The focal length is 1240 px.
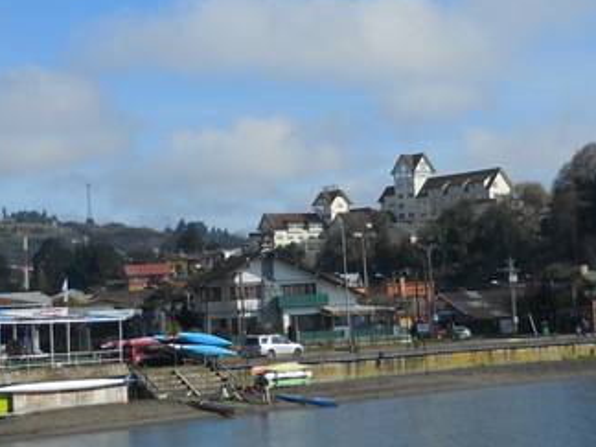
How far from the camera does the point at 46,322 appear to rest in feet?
233

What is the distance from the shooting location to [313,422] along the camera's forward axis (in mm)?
58084

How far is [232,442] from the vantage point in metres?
49.9

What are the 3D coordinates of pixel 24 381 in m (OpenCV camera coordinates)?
(-13.43, 7.79, 60.04)

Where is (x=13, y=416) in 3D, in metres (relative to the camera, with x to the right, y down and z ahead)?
(-13.34, 9.08, 57.35)

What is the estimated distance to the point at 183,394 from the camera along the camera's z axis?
66159 mm

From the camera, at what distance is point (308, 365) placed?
76.4m

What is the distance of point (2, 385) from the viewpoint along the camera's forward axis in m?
58.3

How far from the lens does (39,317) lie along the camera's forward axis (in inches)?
2741

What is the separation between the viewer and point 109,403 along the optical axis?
6293 cm

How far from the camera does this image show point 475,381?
80300 mm

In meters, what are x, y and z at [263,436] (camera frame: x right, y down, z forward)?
(-1.46, 8.91, 51.98)
